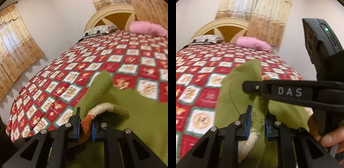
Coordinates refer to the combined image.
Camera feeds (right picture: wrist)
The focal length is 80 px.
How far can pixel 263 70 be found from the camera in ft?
1.609

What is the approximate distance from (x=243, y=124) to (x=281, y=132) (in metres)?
0.041

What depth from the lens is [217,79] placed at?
29.1 centimetres

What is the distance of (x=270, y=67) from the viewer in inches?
22.61

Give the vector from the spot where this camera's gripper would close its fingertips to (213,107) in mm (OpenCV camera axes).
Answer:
(-123, 23, 57)

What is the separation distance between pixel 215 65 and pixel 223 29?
1.255m

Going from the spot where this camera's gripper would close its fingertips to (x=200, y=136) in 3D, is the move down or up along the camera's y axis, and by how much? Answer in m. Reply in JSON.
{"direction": "down", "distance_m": 0.071}

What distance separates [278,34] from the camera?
1412 mm

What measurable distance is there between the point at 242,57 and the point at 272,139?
629mm

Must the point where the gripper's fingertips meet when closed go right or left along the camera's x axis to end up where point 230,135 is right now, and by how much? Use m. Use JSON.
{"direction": "left", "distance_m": 0.021}

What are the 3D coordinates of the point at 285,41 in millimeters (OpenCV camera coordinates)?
(591, -1003, 1591)

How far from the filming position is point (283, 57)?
6.013 feet

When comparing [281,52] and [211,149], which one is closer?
[211,149]

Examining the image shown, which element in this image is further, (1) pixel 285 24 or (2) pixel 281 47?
(2) pixel 281 47

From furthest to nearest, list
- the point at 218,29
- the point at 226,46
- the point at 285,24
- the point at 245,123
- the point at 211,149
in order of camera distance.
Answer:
1. the point at 285,24
2. the point at 218,29
3. the point at 226,46
4. the point at 245,123
5. the point at 211,149

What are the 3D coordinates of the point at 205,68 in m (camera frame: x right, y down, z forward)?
(-0.289, -0.085, 0.344)

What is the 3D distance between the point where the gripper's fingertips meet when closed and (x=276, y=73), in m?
0.407

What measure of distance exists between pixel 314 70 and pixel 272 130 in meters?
1.599

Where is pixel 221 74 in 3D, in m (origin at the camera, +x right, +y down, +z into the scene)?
(-0.170, -0.043, 0.324)

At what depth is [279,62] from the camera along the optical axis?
75.5 centimetres

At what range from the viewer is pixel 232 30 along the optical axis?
3.888ft

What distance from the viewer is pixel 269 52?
1122mm

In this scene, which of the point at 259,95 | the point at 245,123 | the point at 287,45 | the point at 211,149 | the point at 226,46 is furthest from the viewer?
the point at 287,45

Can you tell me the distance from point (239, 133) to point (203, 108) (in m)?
0.174

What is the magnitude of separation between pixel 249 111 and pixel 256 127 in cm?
2.2

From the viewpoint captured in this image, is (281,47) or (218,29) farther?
(281,47)

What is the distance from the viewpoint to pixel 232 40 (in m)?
1.305
